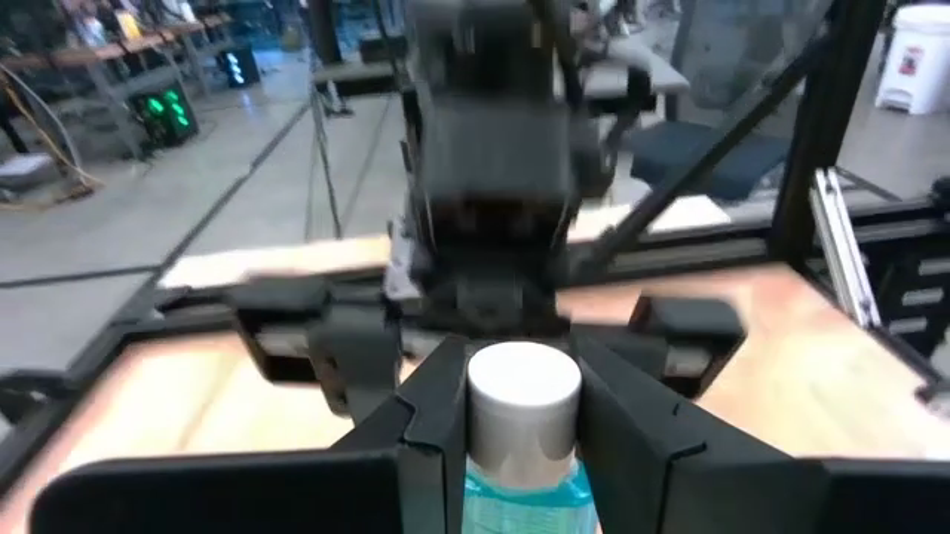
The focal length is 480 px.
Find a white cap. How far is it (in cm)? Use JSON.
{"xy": [523, 373], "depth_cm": 9.2}
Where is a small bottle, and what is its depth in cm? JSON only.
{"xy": [529, 497], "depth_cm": 9.3}
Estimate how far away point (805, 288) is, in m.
0.48
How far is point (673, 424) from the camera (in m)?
0.07
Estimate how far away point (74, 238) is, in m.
2.81
